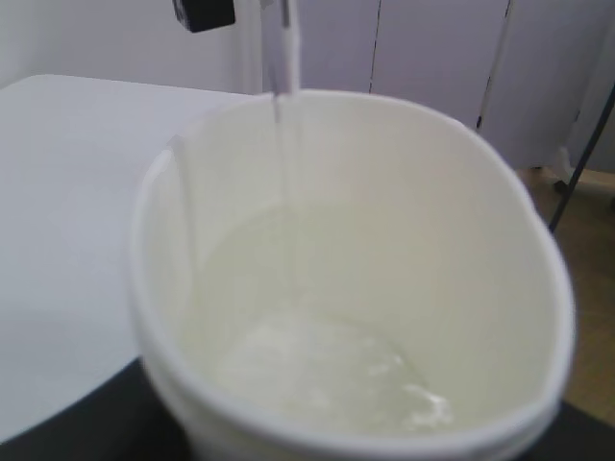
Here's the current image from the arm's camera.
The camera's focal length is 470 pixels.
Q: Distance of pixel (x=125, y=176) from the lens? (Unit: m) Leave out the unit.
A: 0.437
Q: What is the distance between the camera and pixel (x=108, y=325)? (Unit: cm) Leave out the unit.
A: 28.9
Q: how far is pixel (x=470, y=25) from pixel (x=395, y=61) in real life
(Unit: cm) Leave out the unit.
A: 28.1
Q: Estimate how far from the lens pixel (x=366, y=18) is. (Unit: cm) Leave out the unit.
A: 168.7
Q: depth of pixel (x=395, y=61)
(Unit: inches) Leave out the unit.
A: 69.8
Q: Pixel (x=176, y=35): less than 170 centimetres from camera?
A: yes
